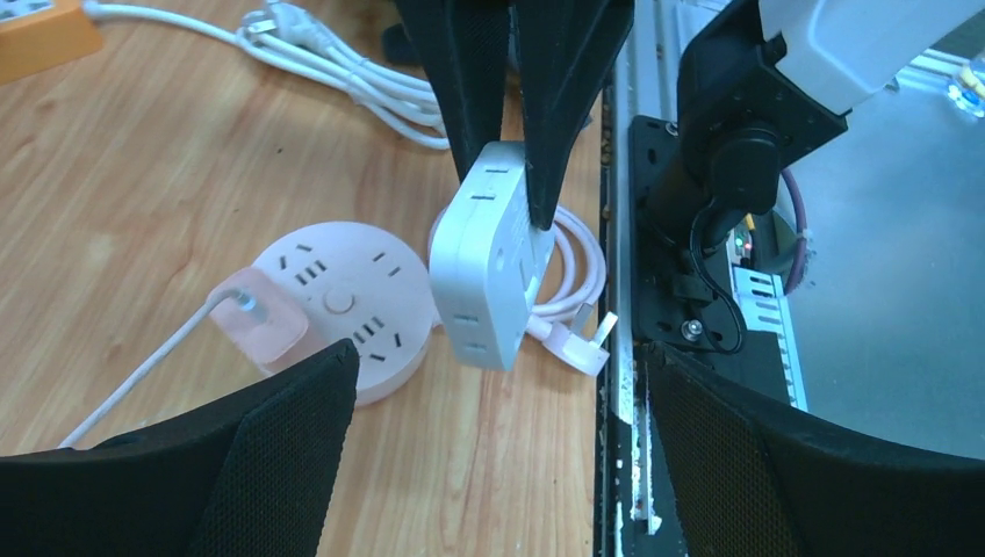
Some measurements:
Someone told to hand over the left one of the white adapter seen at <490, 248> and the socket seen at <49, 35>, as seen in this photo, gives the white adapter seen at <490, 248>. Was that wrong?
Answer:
Yes
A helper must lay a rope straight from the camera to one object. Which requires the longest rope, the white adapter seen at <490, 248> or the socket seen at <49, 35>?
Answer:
The socket
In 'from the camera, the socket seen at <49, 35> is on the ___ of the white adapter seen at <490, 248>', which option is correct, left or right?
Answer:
Left
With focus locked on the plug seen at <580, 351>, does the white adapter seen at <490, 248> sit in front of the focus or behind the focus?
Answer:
In front of the focus
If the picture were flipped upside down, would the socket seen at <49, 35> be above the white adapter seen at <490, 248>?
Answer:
No
